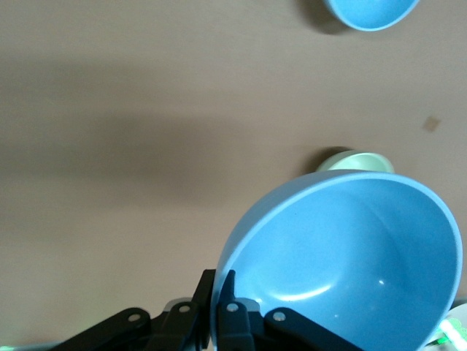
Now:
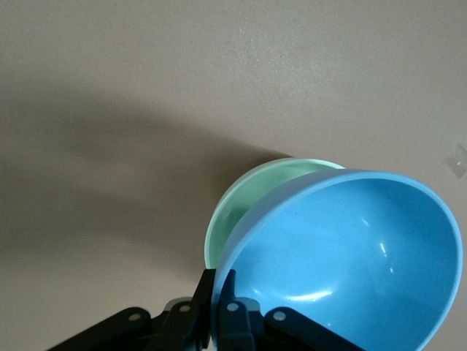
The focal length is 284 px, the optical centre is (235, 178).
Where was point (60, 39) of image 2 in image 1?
[229, 123]
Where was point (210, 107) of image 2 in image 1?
[299, 133]
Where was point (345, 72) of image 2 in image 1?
[362, 98]
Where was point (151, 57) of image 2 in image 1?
[269, 119]
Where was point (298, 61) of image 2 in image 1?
[339, 100]
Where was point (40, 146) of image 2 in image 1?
[223, 172]
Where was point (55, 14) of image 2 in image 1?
[226, 114]
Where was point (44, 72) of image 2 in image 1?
[223, 139]
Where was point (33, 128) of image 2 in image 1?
[220, 165]
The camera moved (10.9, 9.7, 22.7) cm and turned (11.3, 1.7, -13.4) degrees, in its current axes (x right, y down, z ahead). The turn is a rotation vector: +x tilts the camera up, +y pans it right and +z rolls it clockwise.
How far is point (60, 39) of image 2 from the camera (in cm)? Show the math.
Match in image 1: (229, 123)
Lens distortion: small
Corrected for the turn = (229, 123) rotated by (-11.3, -1.7, 13.4) degrees = (227, 178)
Disparity in x = 227 − 60 = 167 px
Pixels from centre = 227 − 235 = -8 px
Depth = (focal length × move right − pixels from centre × move ahead) ÷ disparity = (284 × 10.9 − (-8) × 22.7) ÷ 167 = (3095.6 − (-181.6)) ÷ 167 = 3277.2 ÷ 167 = 19.6 cm
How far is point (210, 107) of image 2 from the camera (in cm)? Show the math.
Match in image 1: (299, 133)
Lens distortion: small
Corrected for the turn = (299, 133) rotated by (-11.3, -1.7, 13.4) degrees = (292, 204)
Disparity in y = 204 − 107 = 97 px
Pixels from centre = 204 − 178 = 26 px
Depth = (focal length × move down − pixels from centre × move ahead) ÷ disparity = (284 × 9.7 − 26 × 22.7) ÷ 97 = (2754.8 − 590.2) ÷ 97 = 2164.6 ÷ 97 = 22.3 cm
